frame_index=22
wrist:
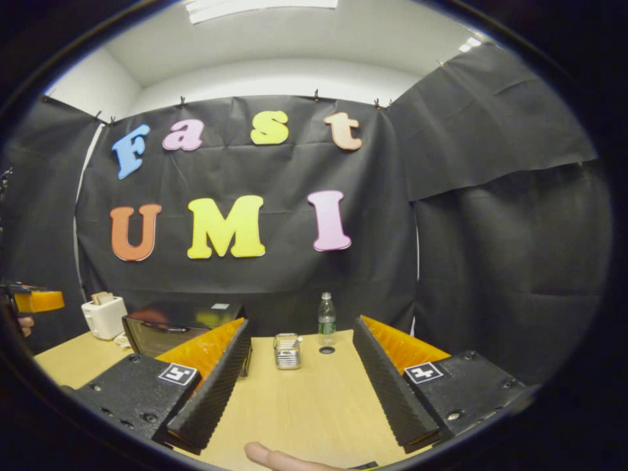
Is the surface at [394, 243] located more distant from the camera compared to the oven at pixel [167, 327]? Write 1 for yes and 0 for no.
1
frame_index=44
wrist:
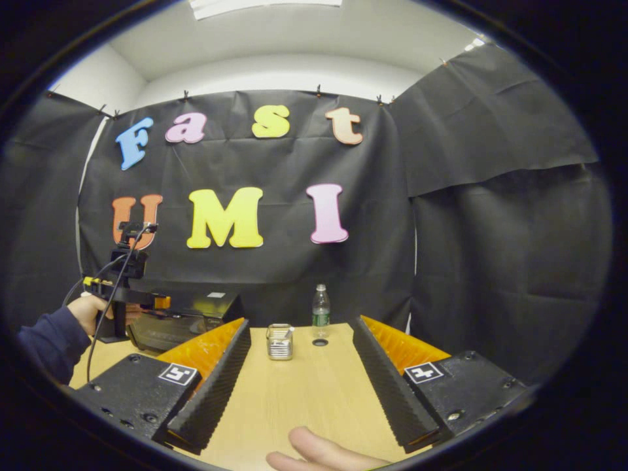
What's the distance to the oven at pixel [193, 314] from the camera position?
About 17.1 inches
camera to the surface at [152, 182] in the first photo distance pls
About 30.5 inches
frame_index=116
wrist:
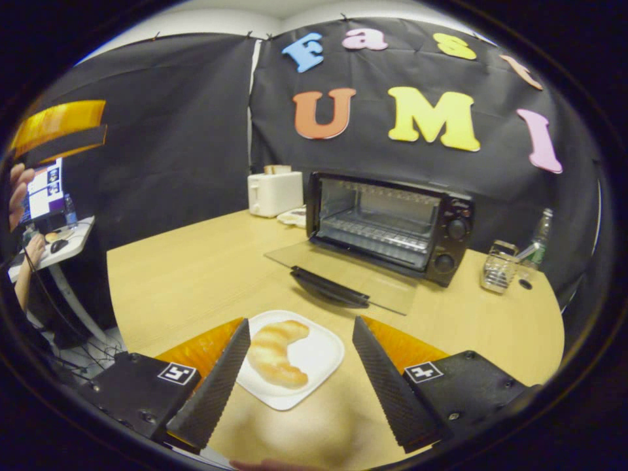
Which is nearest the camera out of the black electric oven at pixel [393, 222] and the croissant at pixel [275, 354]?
The croissant
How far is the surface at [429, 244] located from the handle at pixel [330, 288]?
About 8.7 inches
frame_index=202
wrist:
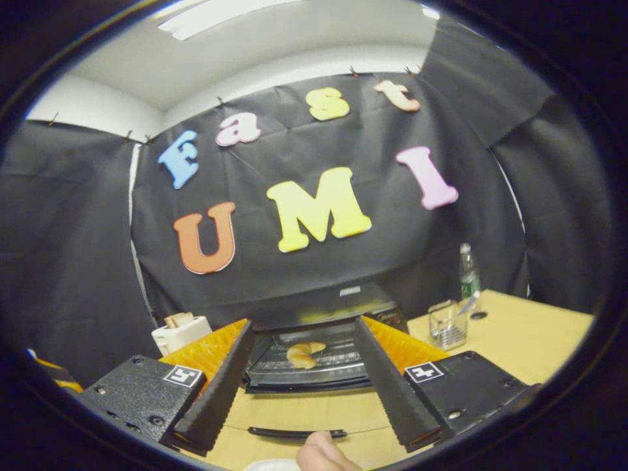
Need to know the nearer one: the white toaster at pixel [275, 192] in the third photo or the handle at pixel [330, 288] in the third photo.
The handle
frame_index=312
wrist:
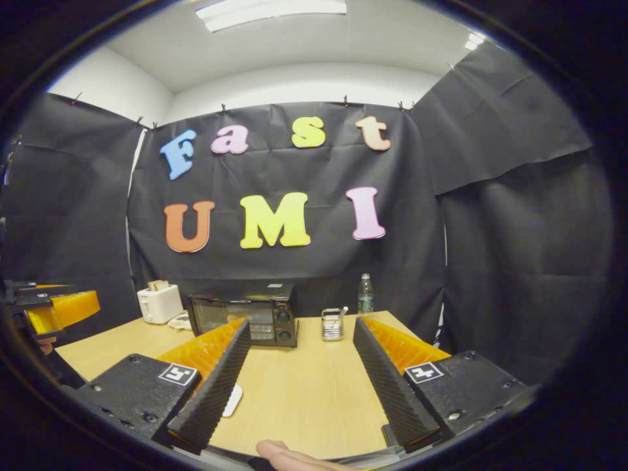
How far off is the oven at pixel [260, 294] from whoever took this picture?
About 24.9 inches
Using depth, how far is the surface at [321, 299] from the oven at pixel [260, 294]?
About 17.4 inches
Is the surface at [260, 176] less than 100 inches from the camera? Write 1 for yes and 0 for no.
1
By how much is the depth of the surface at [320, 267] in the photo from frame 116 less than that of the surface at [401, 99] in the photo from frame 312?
28.4 inches
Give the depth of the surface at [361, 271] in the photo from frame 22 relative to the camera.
About 36.5 inches
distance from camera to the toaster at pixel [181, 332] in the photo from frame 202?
About 18.6 inches
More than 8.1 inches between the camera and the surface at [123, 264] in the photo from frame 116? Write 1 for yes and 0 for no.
1
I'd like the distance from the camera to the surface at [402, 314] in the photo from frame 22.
About 36.8 inches
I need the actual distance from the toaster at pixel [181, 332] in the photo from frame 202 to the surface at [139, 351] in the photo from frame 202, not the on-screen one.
About 15.1 inches
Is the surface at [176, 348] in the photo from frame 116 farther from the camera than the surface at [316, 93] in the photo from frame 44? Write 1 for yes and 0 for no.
0
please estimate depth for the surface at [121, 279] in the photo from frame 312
About 28.4 inches
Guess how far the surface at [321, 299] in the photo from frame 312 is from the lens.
About 39.1 inches
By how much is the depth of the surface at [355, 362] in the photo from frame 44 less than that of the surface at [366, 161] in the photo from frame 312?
22.0 inches
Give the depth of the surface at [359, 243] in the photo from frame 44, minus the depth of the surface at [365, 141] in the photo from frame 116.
7.6 inches
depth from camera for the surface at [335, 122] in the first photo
About 39.3 inches
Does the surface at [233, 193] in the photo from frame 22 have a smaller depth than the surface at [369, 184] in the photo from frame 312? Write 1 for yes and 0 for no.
1
